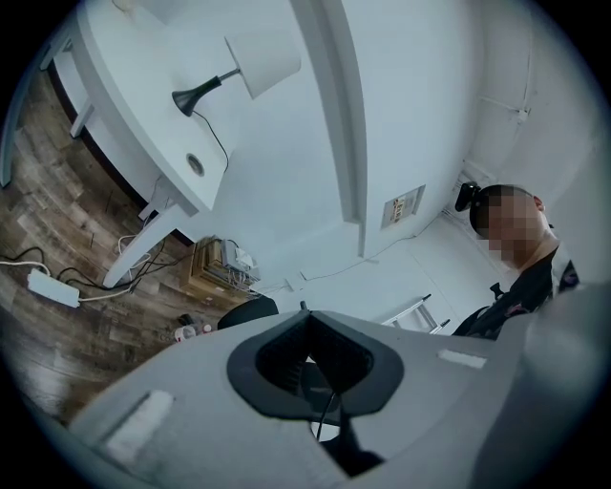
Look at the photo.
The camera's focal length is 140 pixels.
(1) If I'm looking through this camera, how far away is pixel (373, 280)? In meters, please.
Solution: About 1.65m.
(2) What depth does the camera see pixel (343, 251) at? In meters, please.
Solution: About 1.66m.
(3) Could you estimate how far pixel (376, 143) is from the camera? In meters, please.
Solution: About 0.72m.
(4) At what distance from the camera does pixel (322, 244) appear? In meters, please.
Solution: About 1.45m.
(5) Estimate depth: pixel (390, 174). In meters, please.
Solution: About 0.93m.
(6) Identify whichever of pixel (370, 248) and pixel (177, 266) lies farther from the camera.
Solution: Pixel (370, 248).
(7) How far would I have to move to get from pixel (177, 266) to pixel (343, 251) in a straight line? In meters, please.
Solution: About 1.58m.
